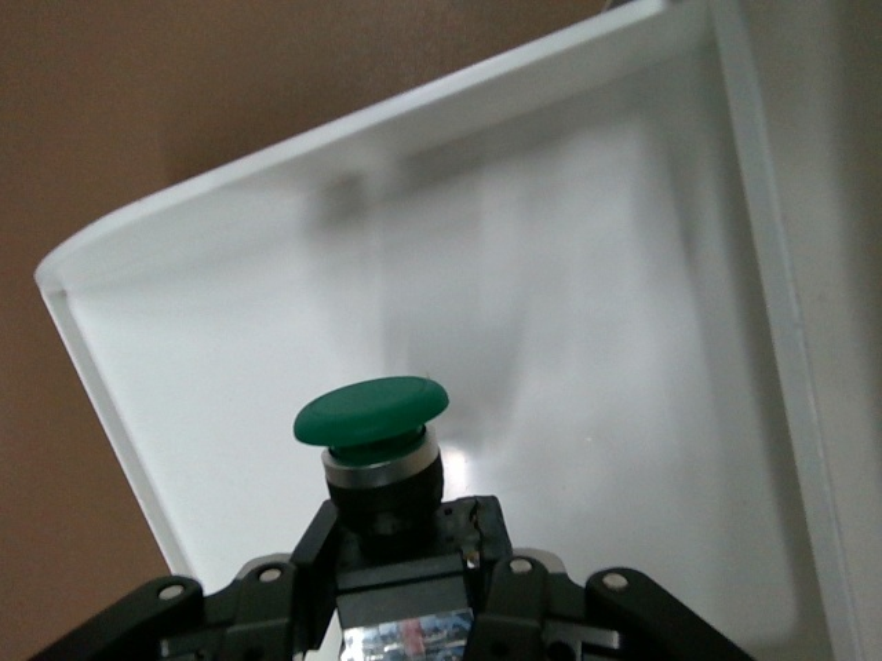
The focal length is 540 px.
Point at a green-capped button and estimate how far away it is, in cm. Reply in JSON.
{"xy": [363, 413], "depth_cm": 12.4}
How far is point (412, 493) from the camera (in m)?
0.123
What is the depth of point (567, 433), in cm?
21.3
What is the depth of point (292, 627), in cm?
9.3
